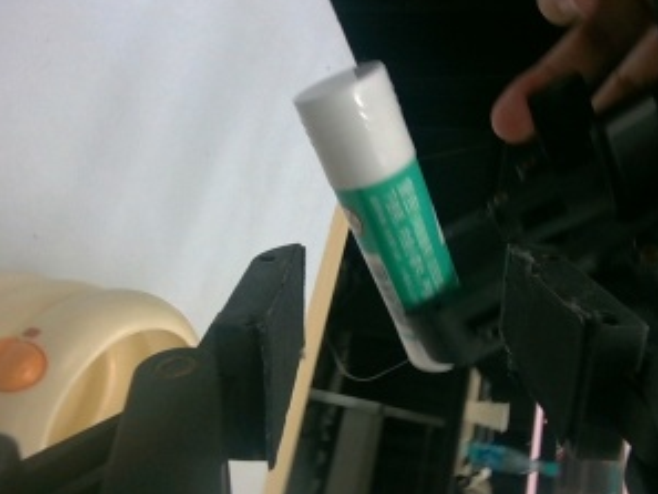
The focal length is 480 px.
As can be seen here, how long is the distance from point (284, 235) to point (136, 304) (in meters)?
0.29

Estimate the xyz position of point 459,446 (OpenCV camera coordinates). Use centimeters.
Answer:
(33.1, 50.4, 118.7)

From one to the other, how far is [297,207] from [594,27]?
0.36m

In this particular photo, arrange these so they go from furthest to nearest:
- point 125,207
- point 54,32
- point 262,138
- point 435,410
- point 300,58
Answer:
point 435,410 → point 300,58 → point 262,138 → point 125,207 → point 54,32

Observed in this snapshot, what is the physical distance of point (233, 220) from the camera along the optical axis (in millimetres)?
401

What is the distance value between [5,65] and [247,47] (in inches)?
7.79

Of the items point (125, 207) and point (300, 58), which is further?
point (300, 58)

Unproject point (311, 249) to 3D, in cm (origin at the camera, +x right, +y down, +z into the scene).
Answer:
(-1.8, 0.3, 53.3)

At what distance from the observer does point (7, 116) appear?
0.24 m

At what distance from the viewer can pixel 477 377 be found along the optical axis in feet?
4.45

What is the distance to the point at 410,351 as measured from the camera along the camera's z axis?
0.484 feet

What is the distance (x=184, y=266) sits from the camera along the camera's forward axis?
35.2 centimetres

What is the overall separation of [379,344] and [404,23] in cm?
107.4

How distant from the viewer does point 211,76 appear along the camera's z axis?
0.36m

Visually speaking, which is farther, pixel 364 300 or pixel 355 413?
pixel 364 300

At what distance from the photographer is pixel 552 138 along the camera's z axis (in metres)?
0.15

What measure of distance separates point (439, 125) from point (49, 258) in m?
1.36

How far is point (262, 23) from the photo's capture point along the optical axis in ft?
1.34

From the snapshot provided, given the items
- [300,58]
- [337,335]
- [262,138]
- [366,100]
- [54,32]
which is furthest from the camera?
[337,335]

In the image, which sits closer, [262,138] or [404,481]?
[262,138]

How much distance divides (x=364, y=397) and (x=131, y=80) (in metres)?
1.55

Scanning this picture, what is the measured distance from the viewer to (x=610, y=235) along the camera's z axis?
0.12m

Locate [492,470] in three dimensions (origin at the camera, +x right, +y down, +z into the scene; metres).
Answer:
(0.432, 0.589, 1.228)
